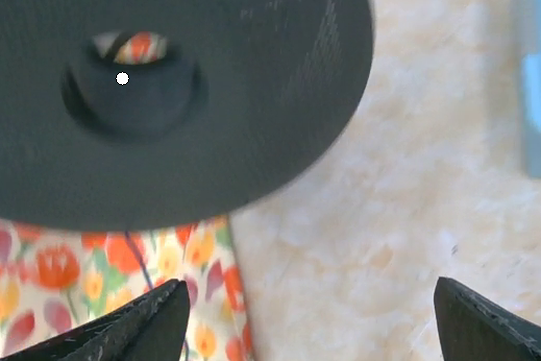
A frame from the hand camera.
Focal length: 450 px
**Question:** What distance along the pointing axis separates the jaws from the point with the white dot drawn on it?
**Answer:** 7.4 centimetres

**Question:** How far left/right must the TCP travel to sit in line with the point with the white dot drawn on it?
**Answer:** left by 7.3 centimetres

